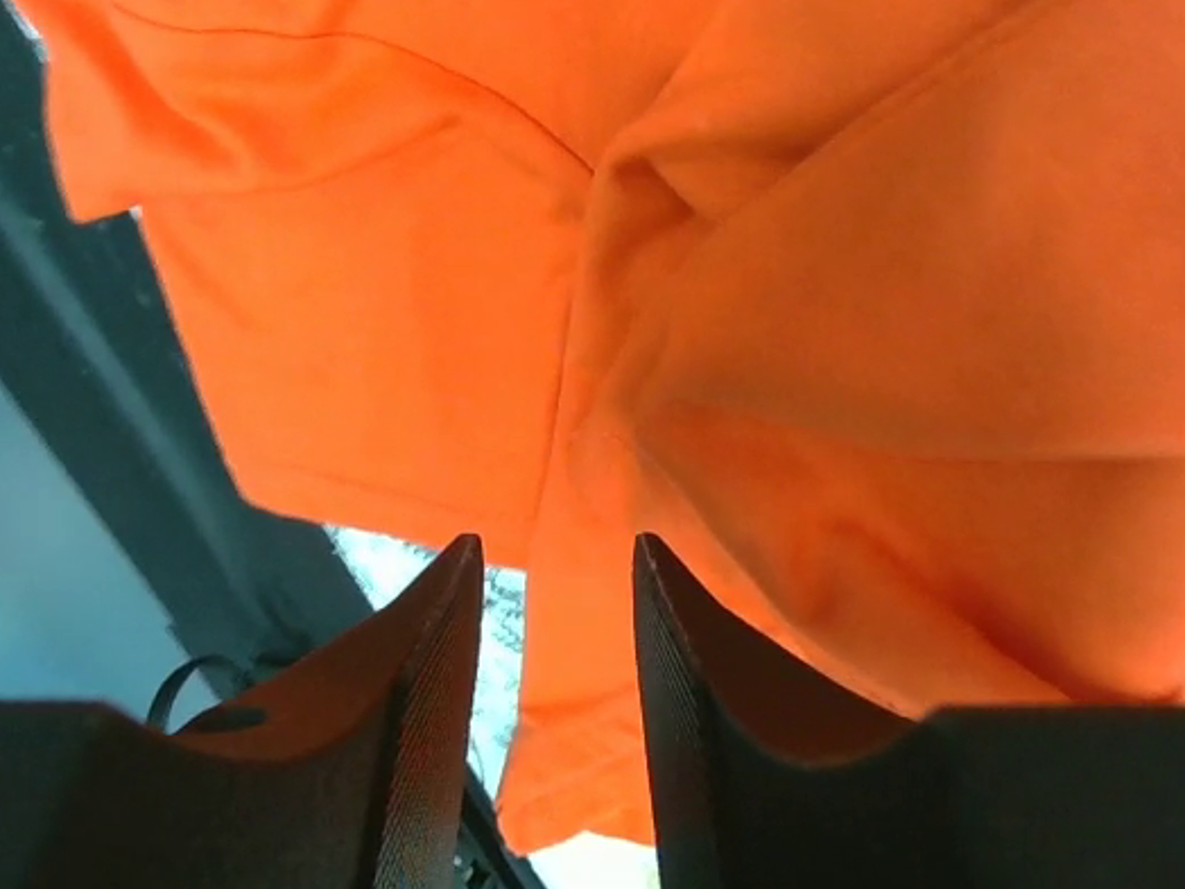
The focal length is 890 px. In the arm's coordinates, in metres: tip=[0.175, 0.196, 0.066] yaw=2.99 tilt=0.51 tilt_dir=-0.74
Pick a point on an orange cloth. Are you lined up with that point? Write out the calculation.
Orange cloth: at (822, 234)
Spot straight below the gripper: (628, 450)
Offset right in the image ~ 0.032 m
Offset up in the image ~ 0.055 m
Image right, in the arm's axes = (cos(yaw), sin(yaw)) = (cos(2.99), sin(2.99)) = (-0.989, 0.151)
Image up, in the arm's axes = (-sin(yaw), cos(yaw)) = (-0.151, -0.989)
Move = offset right * image right + offset up * image up = 0.032 * (-0.989, 0.151) + 0.055 * (-0.151, -0.989) = (-0.040, -0.050) m
Target = tip + move = (0.175, 0.196) + (-0.040, -0.050) = (0.135, 0.146) m
Distance to move = sqrt((-0.040)**2 + (-0.050)**2) = 0.064 m
Lined up (within 0.02 m)? 0.064 >= 0.02, so no
